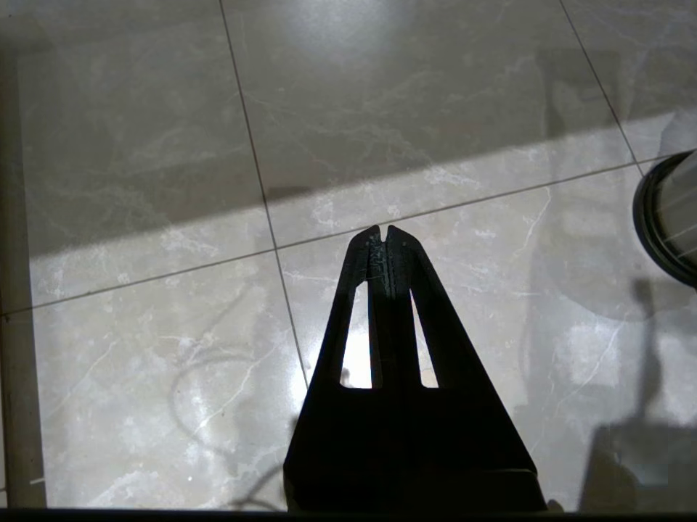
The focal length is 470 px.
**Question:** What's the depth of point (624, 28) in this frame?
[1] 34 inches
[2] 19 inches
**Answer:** 1

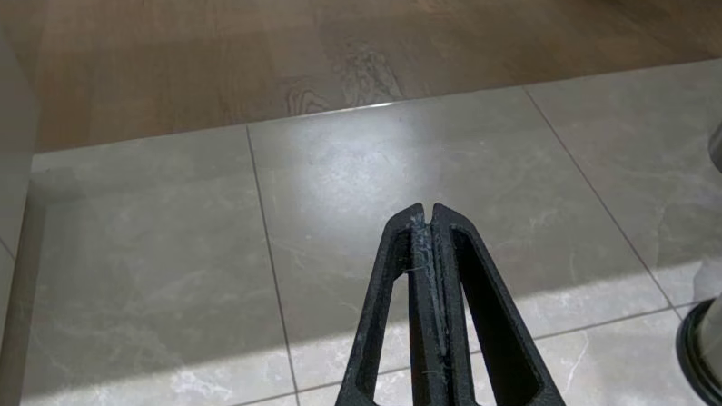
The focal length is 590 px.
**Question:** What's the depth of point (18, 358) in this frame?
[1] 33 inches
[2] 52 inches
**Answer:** 1

